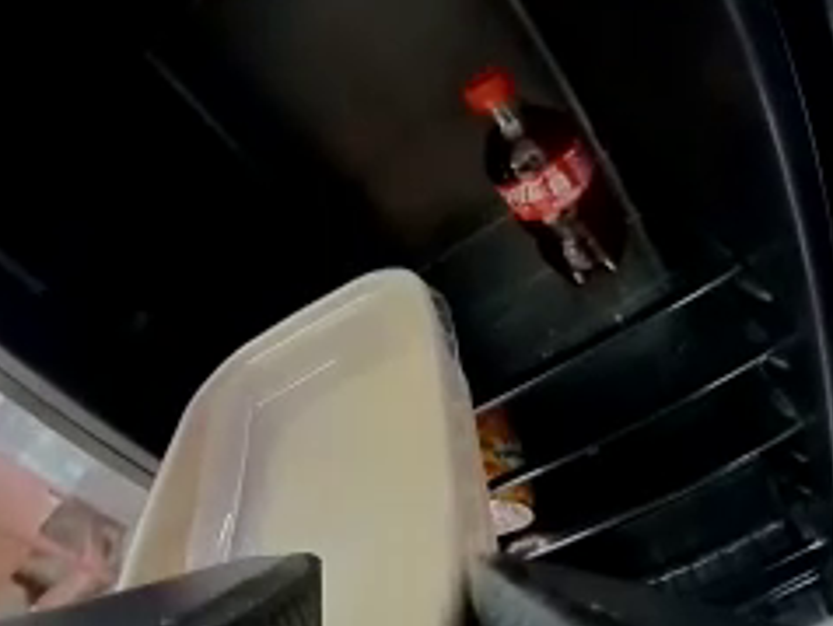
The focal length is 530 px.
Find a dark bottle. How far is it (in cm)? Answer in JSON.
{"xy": [540, 162], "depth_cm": 32.1}
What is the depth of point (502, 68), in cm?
45.6
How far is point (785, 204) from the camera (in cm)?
19.2
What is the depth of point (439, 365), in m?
0.143
